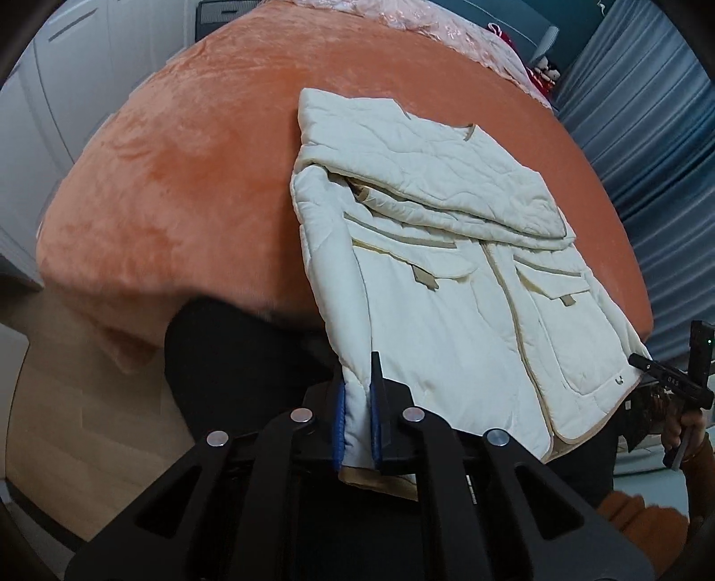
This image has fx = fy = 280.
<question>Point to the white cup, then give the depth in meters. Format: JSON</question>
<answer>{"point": null, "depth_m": null}</answer>
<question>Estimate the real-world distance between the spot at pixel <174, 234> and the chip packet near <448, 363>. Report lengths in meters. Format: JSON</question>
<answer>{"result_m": null}</answer>
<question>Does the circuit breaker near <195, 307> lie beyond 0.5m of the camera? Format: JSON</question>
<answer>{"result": null}</answer>
<question>Is the spot at pixel <244, 257> less than 0.11m out from the lens? Format: JSON</question>
<answer>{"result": false}</answer>
<question>Can you see a bed? Format: JSON</question>
<answer>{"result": true}</answer>
